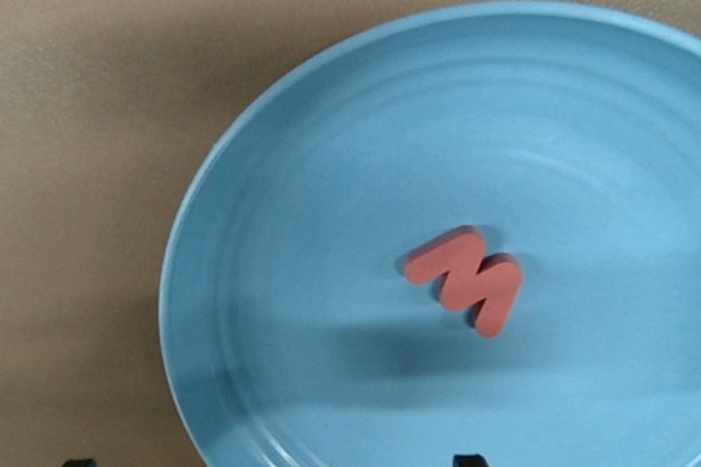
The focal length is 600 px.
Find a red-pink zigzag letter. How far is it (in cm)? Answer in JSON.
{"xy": [484, 283], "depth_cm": 18.1}
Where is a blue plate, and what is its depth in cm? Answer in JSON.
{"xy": [614, 154], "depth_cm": 16.6}
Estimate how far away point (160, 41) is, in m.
0.18
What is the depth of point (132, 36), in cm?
18.5
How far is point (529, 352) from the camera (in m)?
0.19
